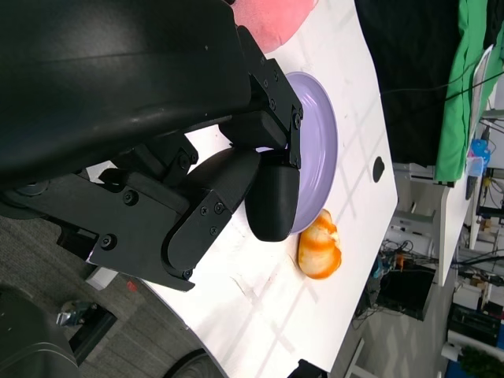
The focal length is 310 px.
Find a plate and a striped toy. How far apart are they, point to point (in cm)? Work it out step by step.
Plate: pixel (319, 150), depth ~ 47.6 cm
Striped toy: pixel (319, 248), depth ~ 46.3 cm
Offset across the image ~ 14.6 cm
Depth offset = 47.6 - 46.3 = 1.3 cm
Distance = sqrt(offset across the image**2 + depth offset**2) = sqrt(14.6**2 + 1.3**2) = 14.7 cm
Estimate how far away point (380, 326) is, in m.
3.207
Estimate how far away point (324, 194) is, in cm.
47.7
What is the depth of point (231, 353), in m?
0.391
